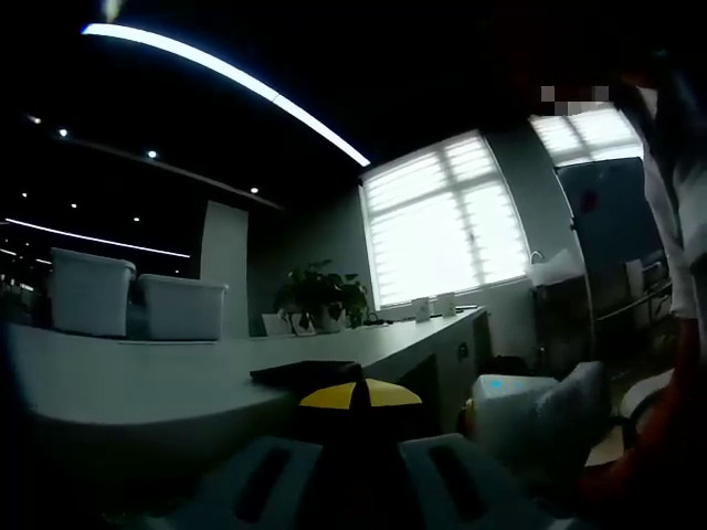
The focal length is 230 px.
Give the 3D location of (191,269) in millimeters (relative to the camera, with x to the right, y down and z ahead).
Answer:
(-2377, 14, 2662)

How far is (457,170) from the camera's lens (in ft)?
7.482

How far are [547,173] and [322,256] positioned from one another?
296.9 centimetres

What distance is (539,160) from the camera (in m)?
1.717

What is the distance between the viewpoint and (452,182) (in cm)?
230.5

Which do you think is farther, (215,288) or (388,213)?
(388,213)

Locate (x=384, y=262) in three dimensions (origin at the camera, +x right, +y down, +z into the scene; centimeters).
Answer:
(27.4, -7.6, 263.6)

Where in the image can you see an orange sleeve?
(651, 443)

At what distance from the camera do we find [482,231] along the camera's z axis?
2056 millimetres

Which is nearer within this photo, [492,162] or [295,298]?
[295,298]

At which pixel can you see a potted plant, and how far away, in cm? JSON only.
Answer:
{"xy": [320, 296], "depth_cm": 97.0}

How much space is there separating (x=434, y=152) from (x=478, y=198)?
0.831 metres

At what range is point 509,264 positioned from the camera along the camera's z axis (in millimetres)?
1856

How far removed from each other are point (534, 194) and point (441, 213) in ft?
3.428

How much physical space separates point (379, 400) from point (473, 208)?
8.037ft

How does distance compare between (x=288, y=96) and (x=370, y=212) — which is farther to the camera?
(x=370, y=212)

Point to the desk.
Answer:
(133,382)

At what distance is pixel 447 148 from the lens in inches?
93.72

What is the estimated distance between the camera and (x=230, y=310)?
268.7cm

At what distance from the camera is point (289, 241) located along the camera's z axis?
3.625 meters
